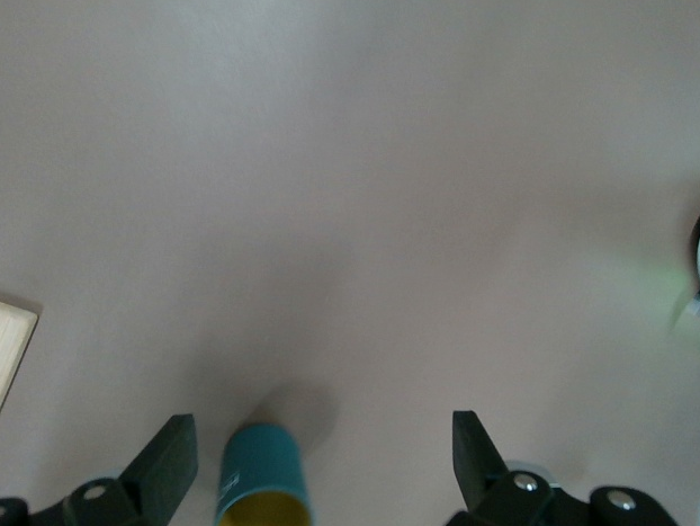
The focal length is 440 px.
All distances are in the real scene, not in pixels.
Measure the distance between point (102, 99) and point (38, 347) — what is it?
210 mm

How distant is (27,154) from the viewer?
13.12 inches

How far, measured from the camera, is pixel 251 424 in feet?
1.37

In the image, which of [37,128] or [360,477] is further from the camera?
[360,477]

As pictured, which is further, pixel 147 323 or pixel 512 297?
pixel 512 297

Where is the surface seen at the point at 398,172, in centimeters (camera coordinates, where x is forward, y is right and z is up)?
(40.4, 4.5, 8.4)

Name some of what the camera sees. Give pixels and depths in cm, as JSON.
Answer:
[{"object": "cup", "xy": [262, 483], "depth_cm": 32.4}]

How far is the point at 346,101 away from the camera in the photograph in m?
0.38

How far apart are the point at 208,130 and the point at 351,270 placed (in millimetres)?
175

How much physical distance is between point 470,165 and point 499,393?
25.4cm

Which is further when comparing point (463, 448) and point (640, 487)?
point (640, 487)

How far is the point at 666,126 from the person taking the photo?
0.46m

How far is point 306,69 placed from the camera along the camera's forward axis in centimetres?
36.7

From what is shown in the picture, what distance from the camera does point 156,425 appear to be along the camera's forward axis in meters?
0.40

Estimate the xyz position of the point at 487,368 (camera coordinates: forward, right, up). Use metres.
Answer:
(0.472, 0.150, -0.115)

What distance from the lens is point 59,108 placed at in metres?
0.33

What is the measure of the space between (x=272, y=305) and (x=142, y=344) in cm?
11.8

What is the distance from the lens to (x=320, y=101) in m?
0.38
